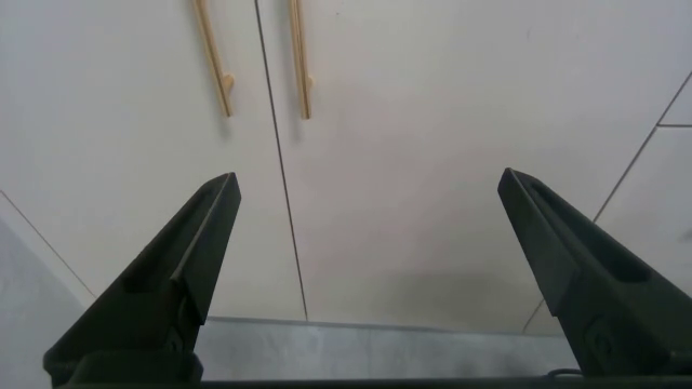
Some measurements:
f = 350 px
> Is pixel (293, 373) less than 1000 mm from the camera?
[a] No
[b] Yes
[b] Yes
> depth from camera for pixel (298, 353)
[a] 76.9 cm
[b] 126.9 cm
[a] 76.9 cm
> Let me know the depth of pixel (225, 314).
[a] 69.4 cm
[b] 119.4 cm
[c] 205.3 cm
[a] 69.4 cm
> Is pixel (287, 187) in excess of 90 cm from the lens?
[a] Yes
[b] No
[b] No
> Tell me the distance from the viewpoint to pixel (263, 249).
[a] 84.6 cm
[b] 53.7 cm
[b] 53.7 cm
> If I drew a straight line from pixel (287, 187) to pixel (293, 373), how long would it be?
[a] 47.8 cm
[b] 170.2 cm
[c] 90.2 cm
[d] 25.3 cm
[a] 47.8 cm
